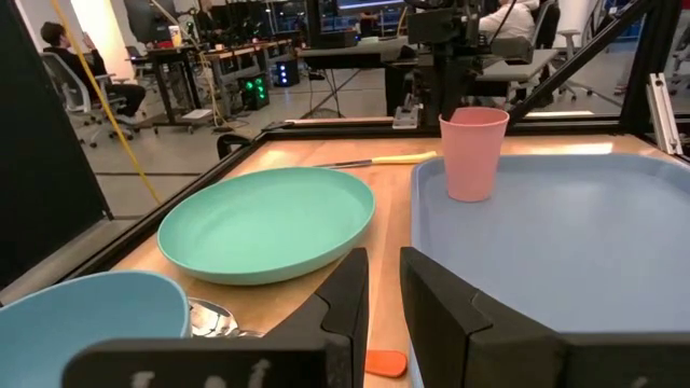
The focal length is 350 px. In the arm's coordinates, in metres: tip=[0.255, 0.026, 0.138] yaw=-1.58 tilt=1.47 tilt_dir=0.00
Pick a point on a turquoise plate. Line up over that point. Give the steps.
Turquoise plate: at (271, 222)
Where the gripper would land: below the image
Gap right in the image ≈ -0.127 m
Gap up in the image ≈ 0.322 m
Image right, in the arm's axes = (cos(yaw), sin(yaw)) = (cos(-1.58), sin(-1.58)) = (-0.009, -1.000)
Image up, in the arm's axes = (-sin(yaw), cos(yaw)) = (1.000, -0.009)
Move = gap right × image right + gap up × image up = -0.127 × (-0.009, -1.000) + 0.322 × (1.000, -0.009) = (0.323, 0.124) m
Goal = tip + move = (0.255, 0.026) + (0.323, 0.124) = (0.578, 0.150) m
Length of the move = √(0.323² + 0.124²) = 0.346 m
Lined up already (within 0.02 m)? 0.346 ≥ 0.02, so no
